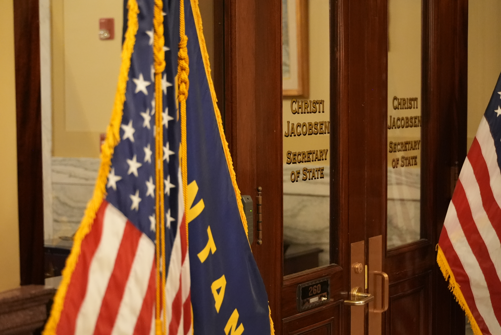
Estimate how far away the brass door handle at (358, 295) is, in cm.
389.4
